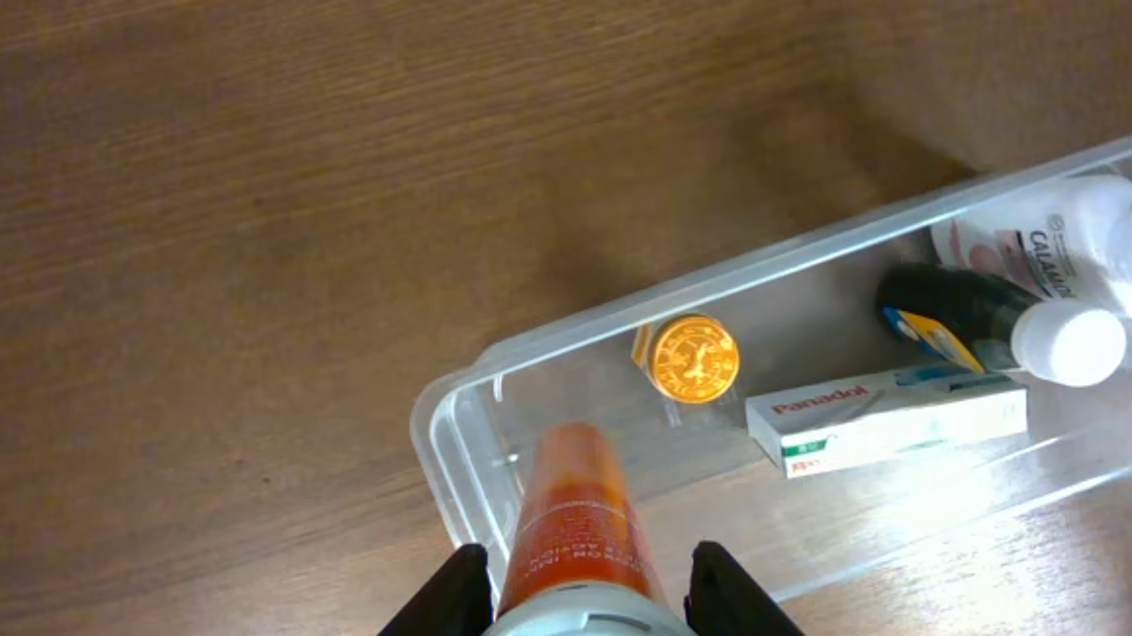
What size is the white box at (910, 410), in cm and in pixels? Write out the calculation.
Actual size ≈ 12.5 cm
Opposite edges: (756, 440), (1026, 389)
Size in pixels = sqrt((1026 - 756)^2 + (440 - 389)^2) = 275 px
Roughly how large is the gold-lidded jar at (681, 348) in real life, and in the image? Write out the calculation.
Actual size ≈ 4.3 cm
Opposite edges: (656, 324), (724, 391)
Size in pixels = sqrt((724 - 656)^2 + (391 - 324)^2) = 95 px
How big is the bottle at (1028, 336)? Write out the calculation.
Actual size ≈ 11.3 cm
Opposite edges: (877, 291), (1119, 364)
Size in pixels = sqrt((1119 - 877)^2 + (364 - 291)^2) = 253 px
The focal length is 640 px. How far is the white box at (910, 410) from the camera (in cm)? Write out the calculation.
Depth = focal length * actual size / size in pixels = 640 * 12.5 / 275 = 29.1 cm
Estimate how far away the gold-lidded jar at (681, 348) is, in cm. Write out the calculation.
Depth = focal length * actual size / size in pixels = 640 * 4.3 / 95 = 29.0 cm
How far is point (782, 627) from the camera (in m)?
0.068
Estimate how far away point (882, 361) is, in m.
0.345
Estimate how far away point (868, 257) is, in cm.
33.3
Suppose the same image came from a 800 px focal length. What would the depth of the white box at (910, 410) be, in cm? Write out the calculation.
Depth = focal length * actual size / size in pixels = 800 * 12.5 / 275 = 36.4 cm
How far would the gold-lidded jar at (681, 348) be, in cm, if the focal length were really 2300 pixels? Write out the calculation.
Depth = focal length * actual size / size in pixels = 2300 * 4.3 / 95 = 104.1 cm
